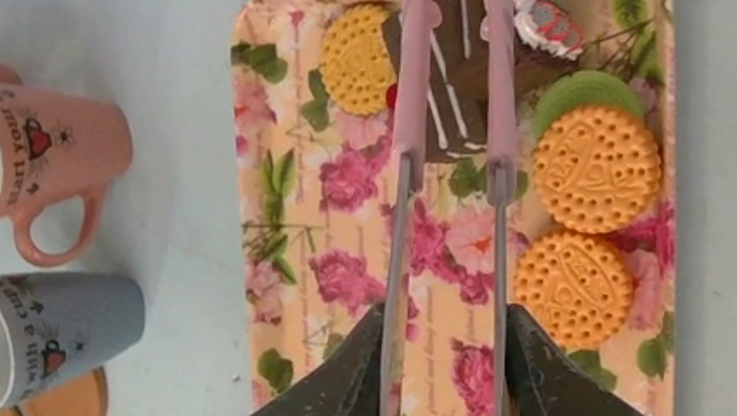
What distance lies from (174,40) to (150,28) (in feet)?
0.067

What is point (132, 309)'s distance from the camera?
45.2 cm

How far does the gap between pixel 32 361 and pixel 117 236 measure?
0.325 ft

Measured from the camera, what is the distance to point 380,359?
0.389 ft

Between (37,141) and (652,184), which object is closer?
(652,184)

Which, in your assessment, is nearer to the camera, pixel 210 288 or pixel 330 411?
pixel 330 411

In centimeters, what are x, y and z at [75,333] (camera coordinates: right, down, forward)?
(-15.5, 6.8, 41.5)

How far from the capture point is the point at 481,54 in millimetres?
270

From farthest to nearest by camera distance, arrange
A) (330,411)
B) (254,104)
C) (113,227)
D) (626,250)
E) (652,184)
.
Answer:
(113,227)
(254,104)
(626,250)
(652,184)
(330,411)

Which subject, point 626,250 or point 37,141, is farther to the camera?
point 37,141

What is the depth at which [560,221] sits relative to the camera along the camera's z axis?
281 millimetres

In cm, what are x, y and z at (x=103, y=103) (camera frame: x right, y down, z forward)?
(-14.9, -5.9, 44.4)

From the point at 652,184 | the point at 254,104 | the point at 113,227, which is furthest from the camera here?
the point at 113,227

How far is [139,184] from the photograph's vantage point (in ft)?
1.485

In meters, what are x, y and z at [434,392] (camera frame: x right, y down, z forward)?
(0.031, 0.086, 0.344)

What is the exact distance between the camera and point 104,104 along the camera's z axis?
0.447 meters

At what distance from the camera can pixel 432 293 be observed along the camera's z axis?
33.8cm

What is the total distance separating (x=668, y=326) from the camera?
26.9cm

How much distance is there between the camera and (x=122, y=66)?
45.1 cm

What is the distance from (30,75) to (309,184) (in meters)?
0.236

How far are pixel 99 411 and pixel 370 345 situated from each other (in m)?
0.426

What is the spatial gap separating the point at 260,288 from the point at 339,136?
91mm

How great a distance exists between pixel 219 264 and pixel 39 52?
19.1cm
